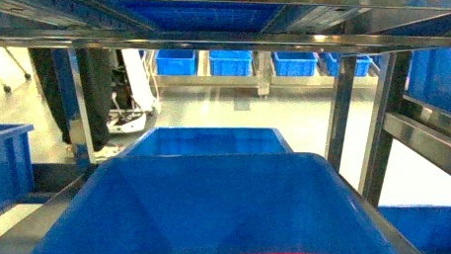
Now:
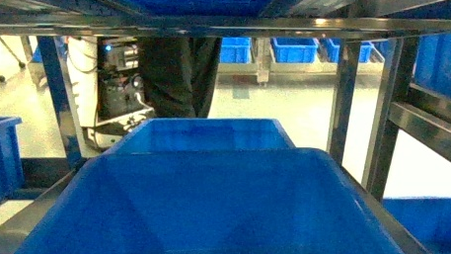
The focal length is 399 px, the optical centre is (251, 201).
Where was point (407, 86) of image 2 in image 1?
[400, 98]
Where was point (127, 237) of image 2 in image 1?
[136, 235]
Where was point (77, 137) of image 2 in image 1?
[87, 145]
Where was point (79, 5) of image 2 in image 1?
[102, 21]
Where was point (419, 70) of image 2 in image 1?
[412, 83]
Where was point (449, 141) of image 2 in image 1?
[440, 150]
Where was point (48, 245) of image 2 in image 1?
[70, 235]
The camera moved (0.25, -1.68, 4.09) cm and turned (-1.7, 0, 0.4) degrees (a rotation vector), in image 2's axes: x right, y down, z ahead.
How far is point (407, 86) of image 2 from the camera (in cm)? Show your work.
Same point in image 1: (400, 98)
Lens distortion: small
With the camera's turn undone = (400, 98) rotated by (1.7, 0, -0.4) degrees = (400, 84)
Parallax in x = 400 - 407 = -7 px, too small to triangulate
Depth by eye ~ 90.5 cm
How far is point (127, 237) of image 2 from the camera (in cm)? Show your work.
Same point in image 1: (136, 235)
Lens distortion: small
With the camera's turn undone = (136, 235) rotated by (1.7, 0, -0.4) degrees = (136, 224)
Parallax in y = 224 - 237 = -13 px
Pixels from centre = 224 - 201 = 23 px
Depth = (focal length * move down - pixels from centre * move ahead) / parallax = (399 * (-1.68) - 23 * 4.09) / (-13) = (-670.32 - 94.07) / (-13) = -764.39 / (-13) = 58.8 cm
